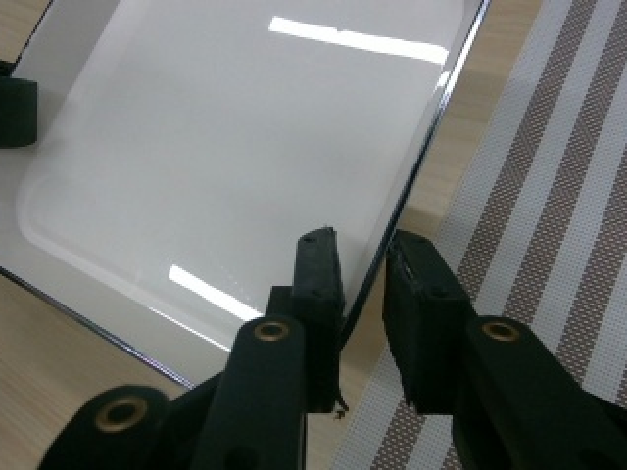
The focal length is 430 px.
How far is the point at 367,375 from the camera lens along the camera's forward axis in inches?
6.87

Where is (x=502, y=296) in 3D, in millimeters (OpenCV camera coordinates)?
(78, 25, 173)

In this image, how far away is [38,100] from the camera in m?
0.155

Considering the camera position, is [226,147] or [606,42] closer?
[226,147]

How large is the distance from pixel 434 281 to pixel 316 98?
0.231 feet

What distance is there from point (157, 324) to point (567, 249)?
16.1 centimetres

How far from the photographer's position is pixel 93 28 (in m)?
0.161

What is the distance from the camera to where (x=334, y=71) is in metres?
0.124

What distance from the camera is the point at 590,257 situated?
0.561 feet

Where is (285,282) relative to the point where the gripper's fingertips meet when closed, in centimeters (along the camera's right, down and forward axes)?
(-1.8, 0.4, -0.2)

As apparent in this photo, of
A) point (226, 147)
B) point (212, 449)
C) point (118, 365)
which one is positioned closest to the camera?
point (212, 449)

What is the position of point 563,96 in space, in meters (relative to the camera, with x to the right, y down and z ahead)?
(0.122, -0.068, 0.204)

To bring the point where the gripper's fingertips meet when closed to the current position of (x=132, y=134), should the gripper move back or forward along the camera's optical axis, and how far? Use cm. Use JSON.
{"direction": "forward", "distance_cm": 3.3}

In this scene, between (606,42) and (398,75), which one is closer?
(398,75)

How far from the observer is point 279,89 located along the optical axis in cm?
13.1

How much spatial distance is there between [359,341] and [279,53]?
0.117 m

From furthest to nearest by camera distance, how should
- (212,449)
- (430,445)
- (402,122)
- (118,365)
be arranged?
1. (118,365)
2. (430,445)
3. (402,122)
4. (212,449)

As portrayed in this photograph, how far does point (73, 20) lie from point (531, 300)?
210mm

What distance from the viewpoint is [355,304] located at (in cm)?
9.4

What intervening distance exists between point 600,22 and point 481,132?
9.0cm

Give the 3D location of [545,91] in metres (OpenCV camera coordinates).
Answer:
(0.115, -0.072, 0.208)

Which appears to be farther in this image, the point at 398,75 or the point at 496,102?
the point at 496,102

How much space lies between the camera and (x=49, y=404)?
0.204 meters

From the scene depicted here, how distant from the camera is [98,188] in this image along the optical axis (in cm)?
15.2

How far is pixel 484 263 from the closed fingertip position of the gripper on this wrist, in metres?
0.093

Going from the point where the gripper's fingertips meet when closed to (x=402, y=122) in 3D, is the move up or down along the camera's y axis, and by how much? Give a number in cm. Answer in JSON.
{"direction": "up", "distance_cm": 3.8}

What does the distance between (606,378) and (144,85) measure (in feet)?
0.650
